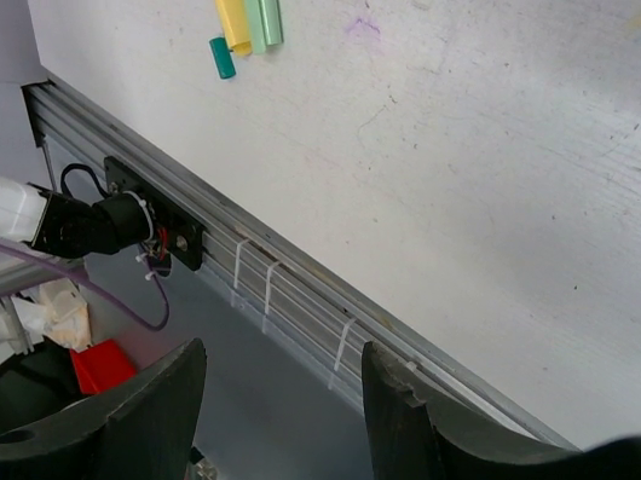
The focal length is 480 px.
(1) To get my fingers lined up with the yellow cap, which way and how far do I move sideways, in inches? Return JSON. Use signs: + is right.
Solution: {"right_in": -1.8}
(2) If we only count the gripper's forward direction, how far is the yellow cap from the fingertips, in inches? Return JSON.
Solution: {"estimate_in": 11.4}
